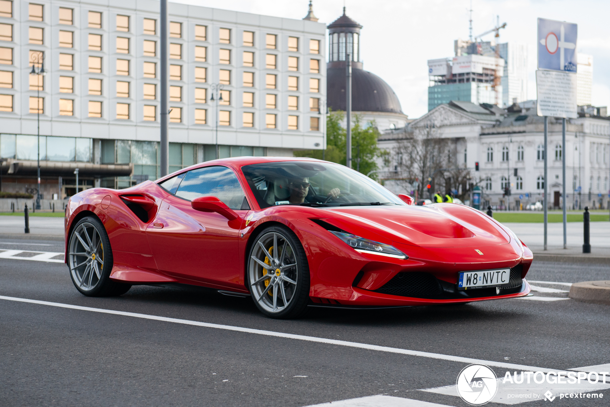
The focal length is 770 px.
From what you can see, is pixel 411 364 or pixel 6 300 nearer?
pixel 411 364

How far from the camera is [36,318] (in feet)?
20.8

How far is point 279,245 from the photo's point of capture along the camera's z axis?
20.4 ft

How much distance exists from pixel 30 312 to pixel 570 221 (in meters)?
38.7

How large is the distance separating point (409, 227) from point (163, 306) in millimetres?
2567

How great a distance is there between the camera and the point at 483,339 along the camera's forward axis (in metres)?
5.30

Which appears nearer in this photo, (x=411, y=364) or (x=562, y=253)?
(x=411, y=364)

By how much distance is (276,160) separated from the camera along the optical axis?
283 inches

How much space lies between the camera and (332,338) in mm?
5367

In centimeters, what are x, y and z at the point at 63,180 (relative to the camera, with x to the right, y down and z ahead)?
(-2335, -222, 7406)

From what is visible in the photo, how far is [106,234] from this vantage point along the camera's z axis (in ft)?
25.6

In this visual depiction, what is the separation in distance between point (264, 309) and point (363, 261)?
3.45 feet

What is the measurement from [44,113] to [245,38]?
21995 millimetres

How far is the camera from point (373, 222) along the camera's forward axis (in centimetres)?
601

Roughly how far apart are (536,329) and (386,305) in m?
1.15

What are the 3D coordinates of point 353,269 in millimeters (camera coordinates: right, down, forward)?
(362, 493, 5734)

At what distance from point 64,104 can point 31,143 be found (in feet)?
15.3

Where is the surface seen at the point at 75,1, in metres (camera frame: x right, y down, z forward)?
(-21.06, -18.54, 70.44)

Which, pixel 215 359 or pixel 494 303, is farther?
pixel 494 303

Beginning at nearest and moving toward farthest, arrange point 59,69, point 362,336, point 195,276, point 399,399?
1. point 399,399
2. point 362,336
3. point 195,276
4. point 59,69

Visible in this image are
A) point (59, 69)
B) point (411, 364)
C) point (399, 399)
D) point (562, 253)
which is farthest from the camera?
point (59, 69)

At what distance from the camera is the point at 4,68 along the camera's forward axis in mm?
68188

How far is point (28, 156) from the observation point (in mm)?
70312
